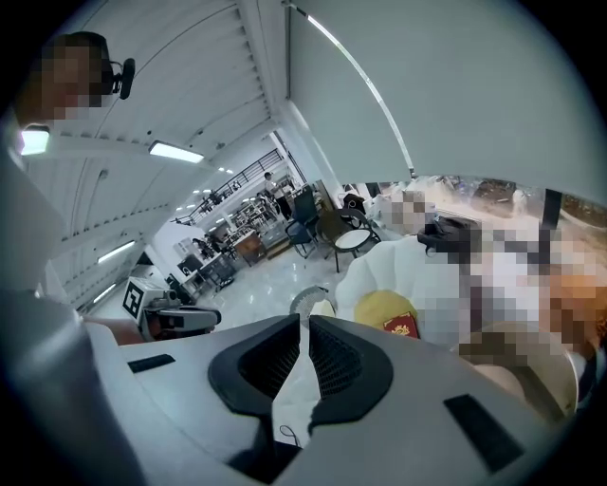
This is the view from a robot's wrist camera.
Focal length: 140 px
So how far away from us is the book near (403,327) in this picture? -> about 2.0 feet
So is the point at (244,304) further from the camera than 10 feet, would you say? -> no
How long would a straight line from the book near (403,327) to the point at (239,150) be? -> about 13.1 feet
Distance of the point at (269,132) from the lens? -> about 9.3 feet
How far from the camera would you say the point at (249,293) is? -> about 8.2 feet
